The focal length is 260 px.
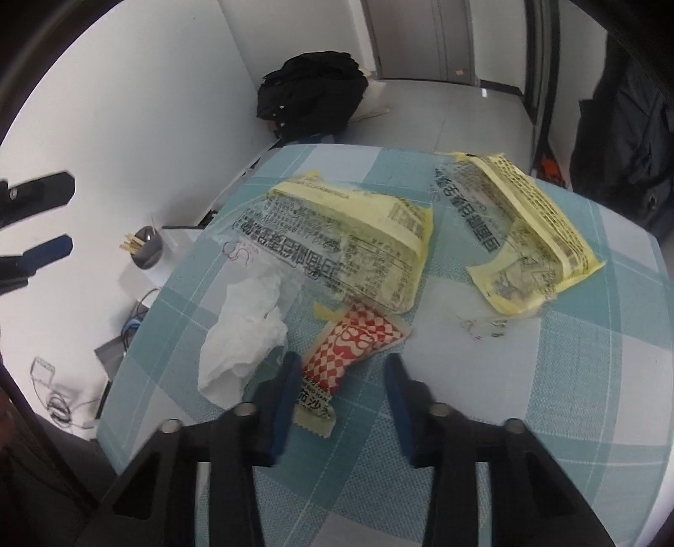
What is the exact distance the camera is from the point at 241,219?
15.6 centimetres

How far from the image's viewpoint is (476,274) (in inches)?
5.34

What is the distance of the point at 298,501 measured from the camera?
9.9cm

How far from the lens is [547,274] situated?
113mm

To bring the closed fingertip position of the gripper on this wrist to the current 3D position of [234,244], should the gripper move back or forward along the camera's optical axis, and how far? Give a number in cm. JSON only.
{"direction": "forward", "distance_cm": 2.6}

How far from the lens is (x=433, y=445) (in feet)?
0.211

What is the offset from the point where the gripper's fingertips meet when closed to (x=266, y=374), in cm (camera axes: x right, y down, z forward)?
(-4.4, 1.0, 0.7)

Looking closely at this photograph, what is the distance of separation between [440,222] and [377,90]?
1.252 meters

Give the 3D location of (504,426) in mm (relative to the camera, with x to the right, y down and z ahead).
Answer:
(54, 44, 66)

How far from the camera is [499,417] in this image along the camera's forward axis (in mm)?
99

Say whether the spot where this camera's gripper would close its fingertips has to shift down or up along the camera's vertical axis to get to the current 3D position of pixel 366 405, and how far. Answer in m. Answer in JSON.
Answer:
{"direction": "down", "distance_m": 0.019}

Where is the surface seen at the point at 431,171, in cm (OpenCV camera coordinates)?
(7.4, -10.2, 19.2)

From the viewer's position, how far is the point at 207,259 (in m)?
0.197

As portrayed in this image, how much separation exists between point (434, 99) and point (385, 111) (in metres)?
0.423

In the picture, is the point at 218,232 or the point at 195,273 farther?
the point at 195,273

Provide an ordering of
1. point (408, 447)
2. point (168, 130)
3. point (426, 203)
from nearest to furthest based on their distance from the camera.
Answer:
point (408, 447)
point (426, 203)
point (168, 130)

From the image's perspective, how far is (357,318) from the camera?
0.133m

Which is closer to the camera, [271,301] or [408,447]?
[408,447]

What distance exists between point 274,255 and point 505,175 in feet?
0.553

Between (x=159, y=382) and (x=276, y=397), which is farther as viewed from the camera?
(x=159, y=382)

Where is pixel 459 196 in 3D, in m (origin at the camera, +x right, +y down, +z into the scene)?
(0.081, -0.068, 0.160)

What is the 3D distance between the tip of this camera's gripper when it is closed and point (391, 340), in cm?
2.7

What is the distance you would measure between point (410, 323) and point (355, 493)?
0.094 m

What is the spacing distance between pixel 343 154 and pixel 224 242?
0.151 metres

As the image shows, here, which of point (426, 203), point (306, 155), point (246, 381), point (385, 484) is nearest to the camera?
point (385, 484)

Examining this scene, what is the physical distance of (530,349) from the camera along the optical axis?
111mm
